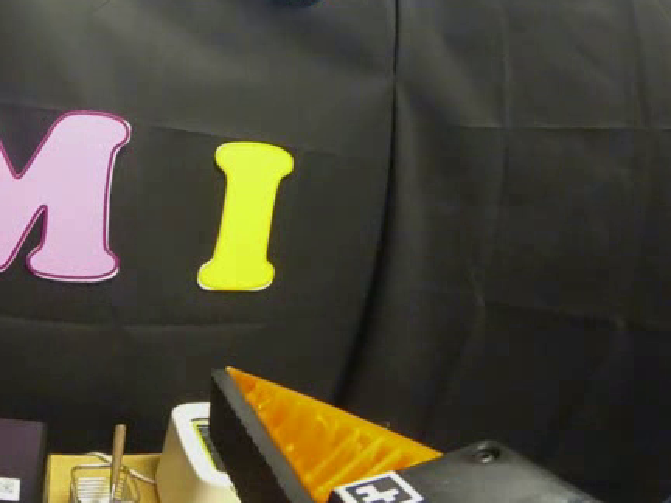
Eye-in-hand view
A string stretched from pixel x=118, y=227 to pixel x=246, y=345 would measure 37 cm.
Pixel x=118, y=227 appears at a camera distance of 78 cm.
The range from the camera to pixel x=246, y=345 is 98 cm.
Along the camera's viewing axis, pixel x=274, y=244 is 97 cm out.
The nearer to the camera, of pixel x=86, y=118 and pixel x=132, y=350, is pixel x=86, y=118.
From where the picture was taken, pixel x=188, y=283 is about 88 cm away.
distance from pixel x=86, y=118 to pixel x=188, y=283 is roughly 37 cm
